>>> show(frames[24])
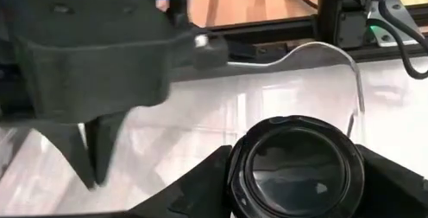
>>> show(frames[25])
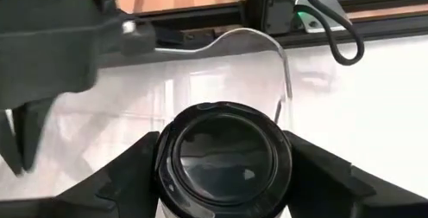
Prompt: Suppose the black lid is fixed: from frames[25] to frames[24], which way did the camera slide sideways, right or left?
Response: Left

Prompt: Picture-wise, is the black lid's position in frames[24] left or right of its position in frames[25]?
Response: Right

